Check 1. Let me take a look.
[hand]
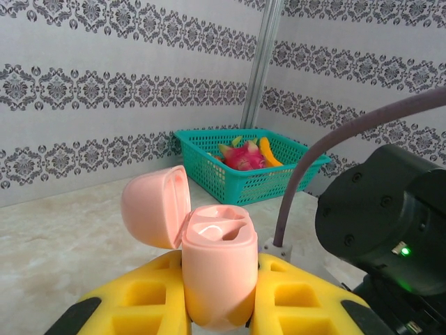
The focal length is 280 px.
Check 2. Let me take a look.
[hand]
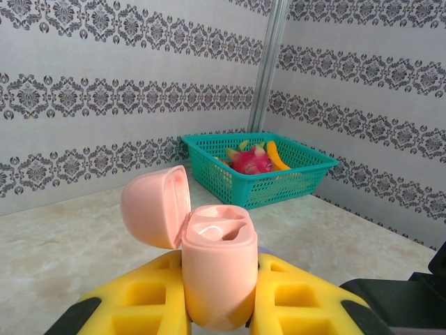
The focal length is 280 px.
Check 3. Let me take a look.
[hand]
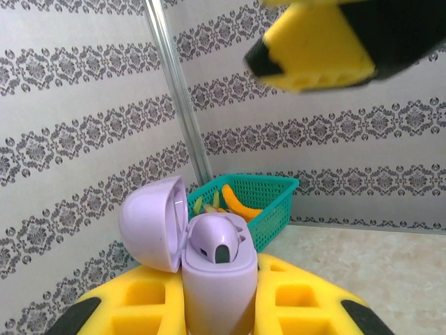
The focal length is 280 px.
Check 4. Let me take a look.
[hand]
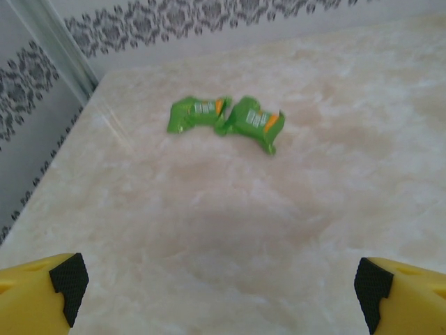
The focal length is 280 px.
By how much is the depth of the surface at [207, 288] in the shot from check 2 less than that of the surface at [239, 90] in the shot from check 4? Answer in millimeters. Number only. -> 323
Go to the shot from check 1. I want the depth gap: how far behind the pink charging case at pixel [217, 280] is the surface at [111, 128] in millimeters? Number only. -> 504
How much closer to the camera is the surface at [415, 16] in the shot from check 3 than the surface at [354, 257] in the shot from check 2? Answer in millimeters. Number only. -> 399
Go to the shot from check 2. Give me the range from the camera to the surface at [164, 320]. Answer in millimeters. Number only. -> 60
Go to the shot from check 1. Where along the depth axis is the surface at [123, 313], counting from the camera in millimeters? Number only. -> 62
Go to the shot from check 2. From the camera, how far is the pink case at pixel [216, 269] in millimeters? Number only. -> 65
